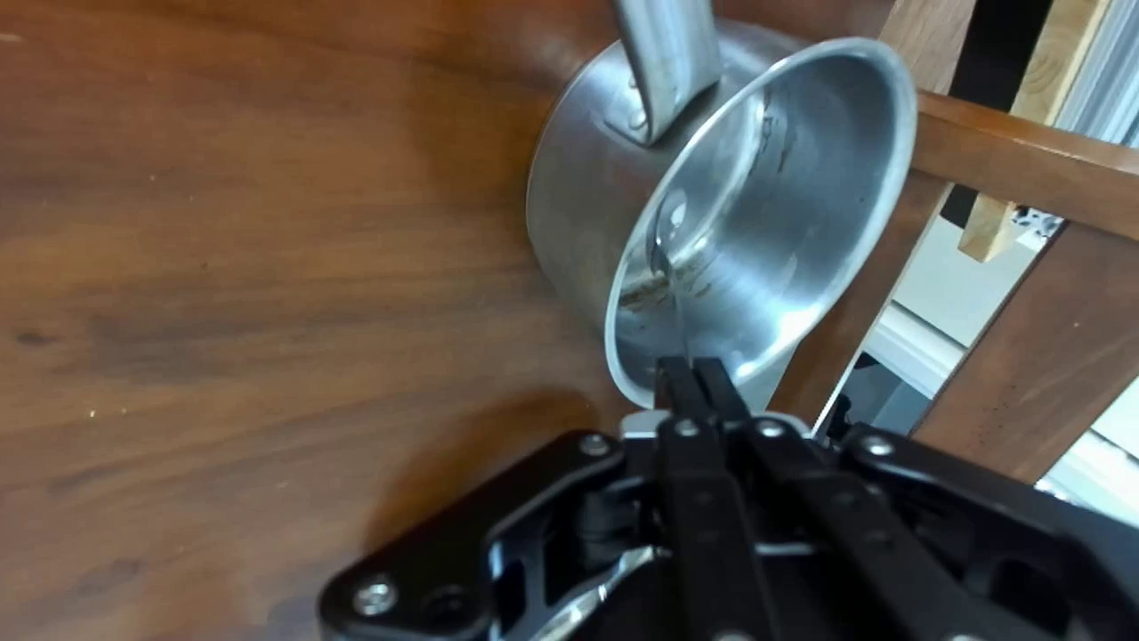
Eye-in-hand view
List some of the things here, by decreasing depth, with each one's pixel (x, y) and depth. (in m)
wooden chair: [1063, 344]; 0.370 m
metal saucepan: [777, 163]; 0.313 m

